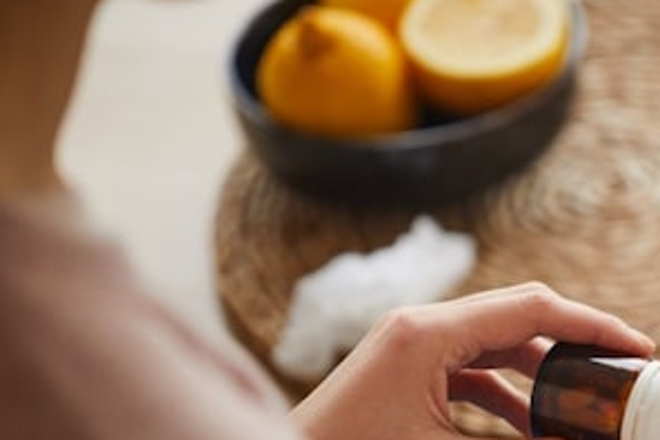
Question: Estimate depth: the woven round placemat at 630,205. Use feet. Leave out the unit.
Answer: 4.4

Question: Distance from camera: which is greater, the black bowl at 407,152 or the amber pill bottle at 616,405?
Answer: black bowl

